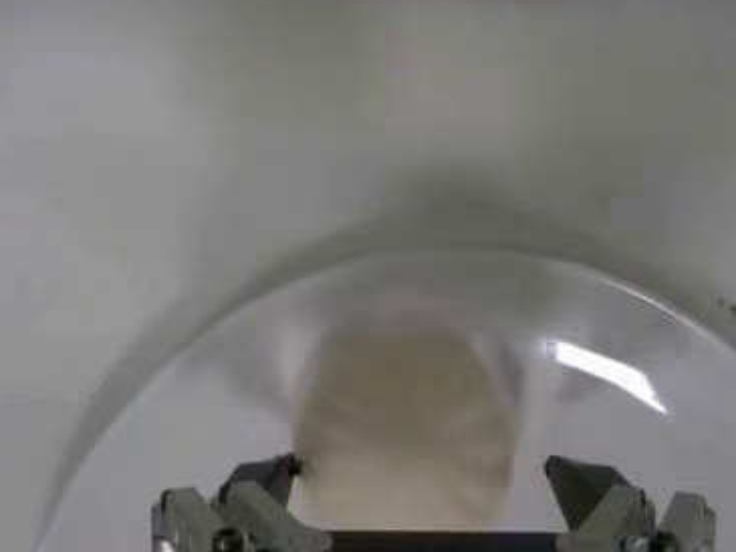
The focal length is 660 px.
Is the point at (309, 214) less than 100 mm out from the lens?
A. No
B. Yes
A
Let me know the depth of the point at (525, 274).
A. 236 mm
B. 462 mm
C. 1776 mm
D. 906 mm
A
Distance of the point at (454, 321) from the lens?
A. 130 mm
B. 241 mm
C. 832 mm
D. 448 mm
B
what is distance of the point at (158, 377) to the camera
A. 150 mm
B. 230 mm
B
please estimate depth for the point at (583, 194)
A. 439 mm
B. 263 mm
C. 1227 mm
D. 734 mm
B
